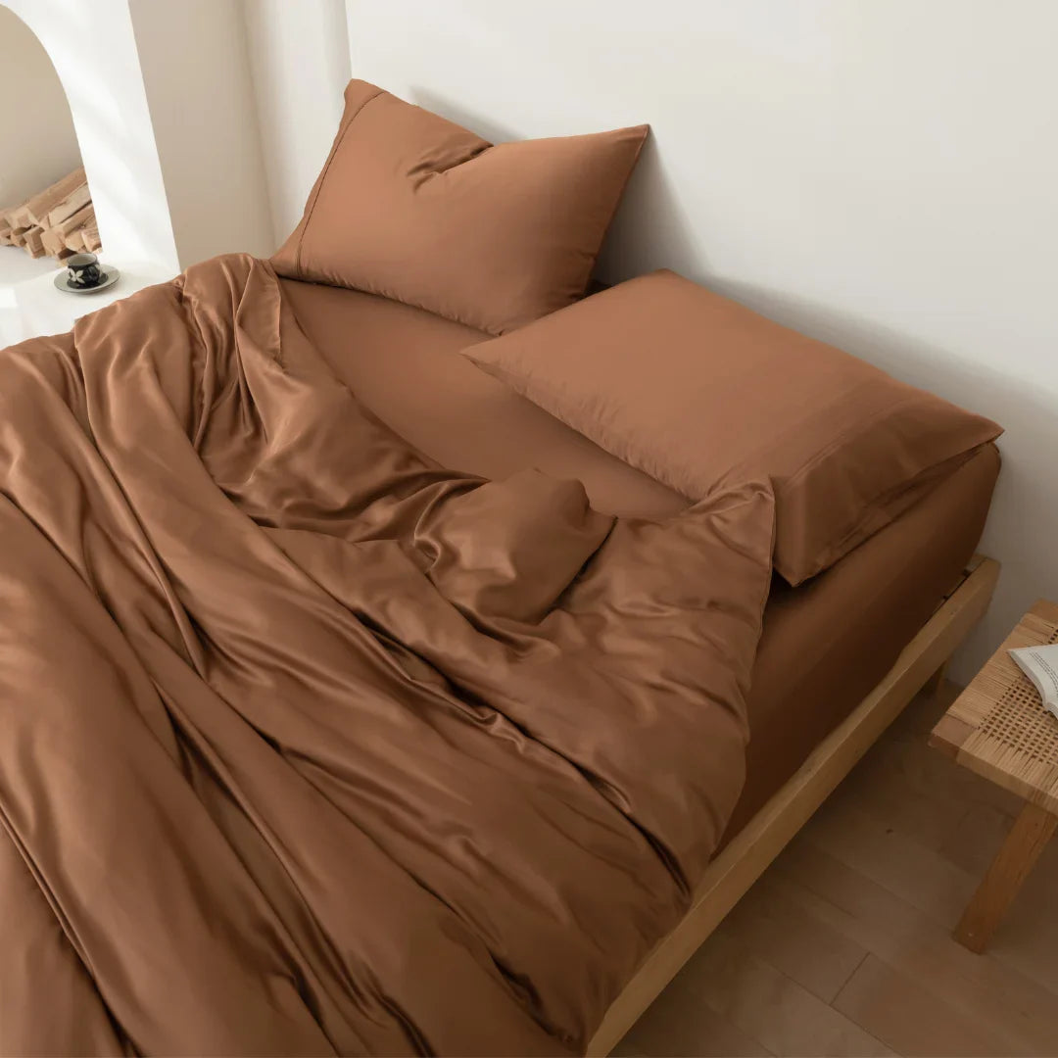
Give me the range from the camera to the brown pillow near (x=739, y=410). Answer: 2.41 m
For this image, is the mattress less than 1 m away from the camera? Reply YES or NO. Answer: NO
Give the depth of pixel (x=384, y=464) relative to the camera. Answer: 2.40 m
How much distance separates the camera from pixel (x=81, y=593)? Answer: 2.18 m
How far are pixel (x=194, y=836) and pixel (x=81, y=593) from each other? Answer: 0.40 m
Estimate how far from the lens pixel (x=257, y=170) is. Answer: 3.62 m
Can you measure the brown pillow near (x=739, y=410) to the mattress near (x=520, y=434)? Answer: 0.35 m
